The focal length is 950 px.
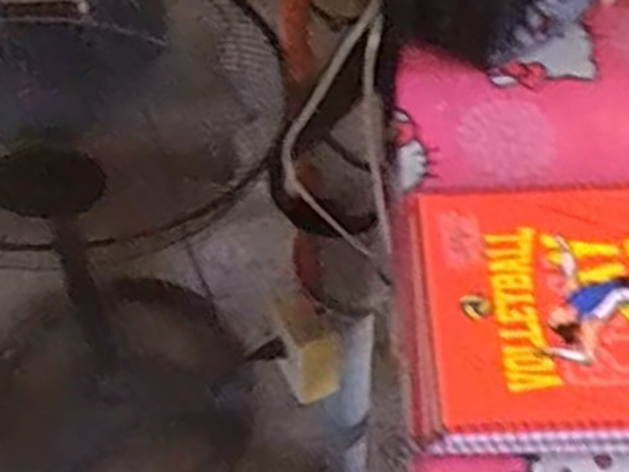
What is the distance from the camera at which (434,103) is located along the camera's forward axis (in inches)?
24.38

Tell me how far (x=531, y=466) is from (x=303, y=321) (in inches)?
21.48

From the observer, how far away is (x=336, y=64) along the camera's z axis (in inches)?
28.10

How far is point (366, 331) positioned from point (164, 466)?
498mm

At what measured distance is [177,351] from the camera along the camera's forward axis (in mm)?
1488

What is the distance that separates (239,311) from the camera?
1.493m

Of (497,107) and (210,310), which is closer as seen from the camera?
(497,107)

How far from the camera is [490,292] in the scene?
0.517 m

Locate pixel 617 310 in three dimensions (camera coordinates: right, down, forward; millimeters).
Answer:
(159, 39, 509)

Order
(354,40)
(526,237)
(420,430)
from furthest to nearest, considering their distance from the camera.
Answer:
(354,40), (526,237), (420,430)

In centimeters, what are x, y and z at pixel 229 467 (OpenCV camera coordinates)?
(-12.0, 32.4, 135.8)

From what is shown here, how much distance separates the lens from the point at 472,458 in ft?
1.599

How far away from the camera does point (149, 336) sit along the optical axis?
1.505 meters

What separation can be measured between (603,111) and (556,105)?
3.0 cm

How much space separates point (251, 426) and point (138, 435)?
0.550 ft

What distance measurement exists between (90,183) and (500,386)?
19.45 inches

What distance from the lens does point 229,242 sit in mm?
1615

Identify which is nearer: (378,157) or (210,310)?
(378,157)

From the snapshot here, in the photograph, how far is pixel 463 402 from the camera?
1.576 ft

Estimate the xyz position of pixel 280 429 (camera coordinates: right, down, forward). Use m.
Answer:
(-0.048, 0.272, 1.365)

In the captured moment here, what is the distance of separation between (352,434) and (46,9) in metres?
0.689

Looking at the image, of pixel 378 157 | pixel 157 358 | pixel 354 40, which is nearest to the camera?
pixel 354 40
